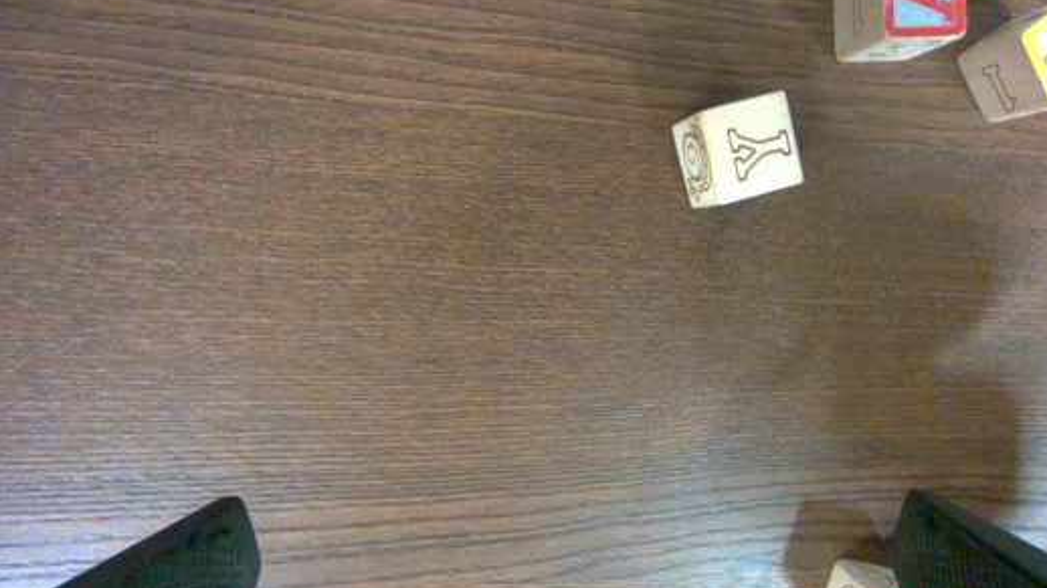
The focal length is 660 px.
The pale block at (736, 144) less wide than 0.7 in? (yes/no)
no
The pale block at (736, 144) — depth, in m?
0.207 m or so.
